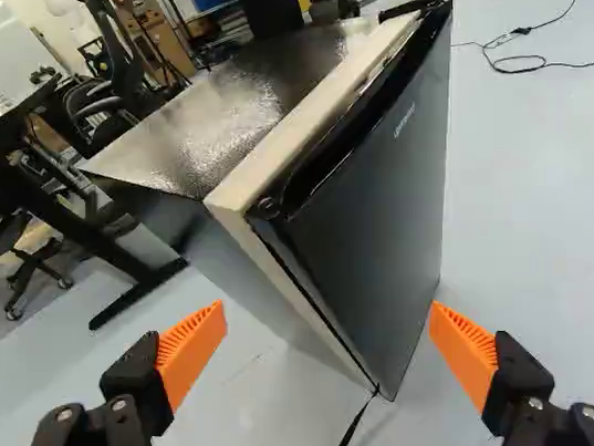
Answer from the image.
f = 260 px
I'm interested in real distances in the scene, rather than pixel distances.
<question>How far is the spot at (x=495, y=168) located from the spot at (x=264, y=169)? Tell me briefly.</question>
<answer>Straight line: 136.8 centimeters.</answer>
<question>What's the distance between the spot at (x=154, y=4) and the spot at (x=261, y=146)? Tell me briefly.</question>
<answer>510.0 centimeters</answer>
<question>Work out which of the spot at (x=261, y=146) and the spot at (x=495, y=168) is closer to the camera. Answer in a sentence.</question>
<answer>That's the spot at (x=261, y=146).</answer>
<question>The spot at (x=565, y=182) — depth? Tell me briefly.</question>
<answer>99.9 centimeters.</answer>
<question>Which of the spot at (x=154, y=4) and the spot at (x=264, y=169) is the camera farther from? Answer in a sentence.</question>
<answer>I think the spot at (x=154, y=4).</answer>
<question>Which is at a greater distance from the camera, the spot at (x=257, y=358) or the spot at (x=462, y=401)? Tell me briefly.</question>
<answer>Probably the spot at (x=257, y=358).</answer>
